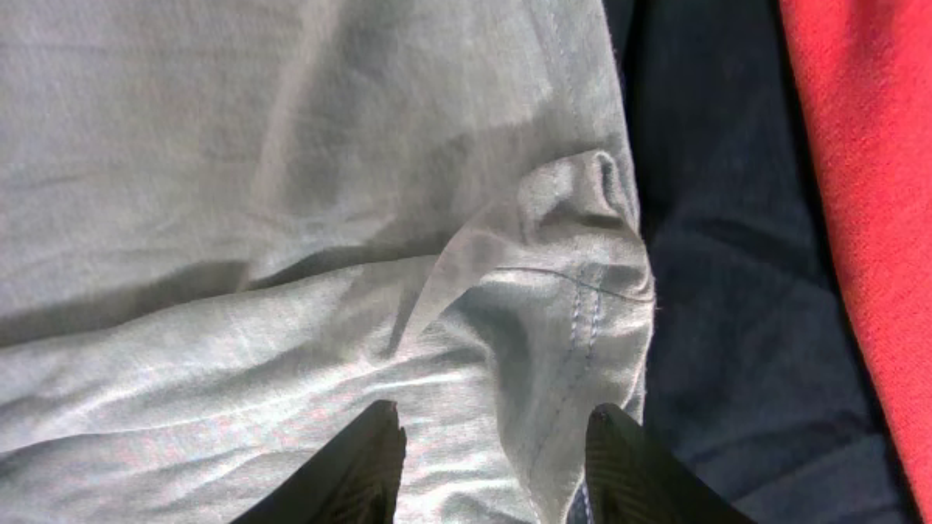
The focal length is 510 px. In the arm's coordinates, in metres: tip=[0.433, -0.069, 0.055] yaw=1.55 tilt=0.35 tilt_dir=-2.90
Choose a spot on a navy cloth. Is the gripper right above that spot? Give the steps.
Navy cloth: at (715, 244)
Spot straight below the gripper: (508, 354)
Error right in the picture ~ 0.050 m
Error up in the picture ~ 0.032 m
Picture right, in the arm's axes = (cos(yaw), sin(yaw)) = (cos(1.55), sin(1.55)) = (0.021, 1.000)
Picture up, in the arm's axes = (-sin(yaw), cos(yaw)) = (-1.000, 0.021)
Move = error right * picture right + error up * picture up = 0.050 * (0.021, 1.000) + 0.032 * (-1.000, 0.021) = (-0.031, 0.051) m
New position = tip + move = (0.433, -0.069) + (-0.031, 0.051) = (0.402, -0.018) m
Distance to move = sqrt((-0.031)**2 + 0.051**2) = 0.060 m
Lined up (within 0.02 m)? 0.060 >= 0.02, so no
